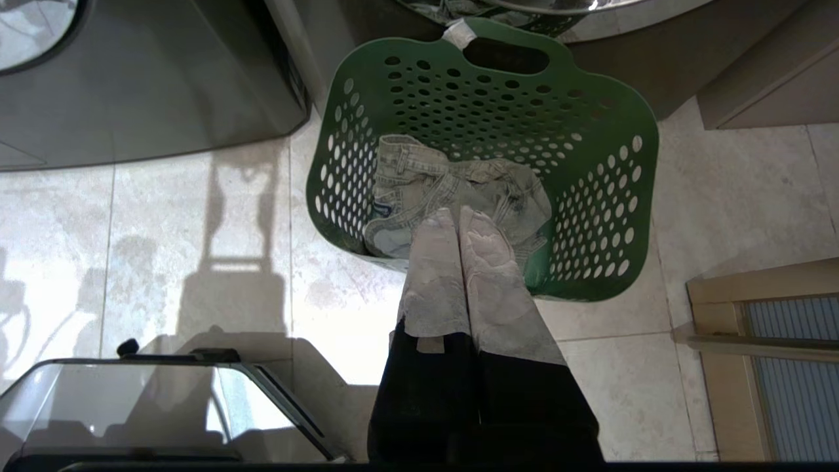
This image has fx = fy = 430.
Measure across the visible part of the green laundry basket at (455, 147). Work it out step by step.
Real size ≈ 38.8 cm
Endpoints: (322, 122), (653, 184)
Size in the image = √((653 − 322)² + (184 − 122)²) = 337 px
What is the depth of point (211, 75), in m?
0.590
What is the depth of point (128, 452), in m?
0.470
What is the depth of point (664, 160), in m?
0.804
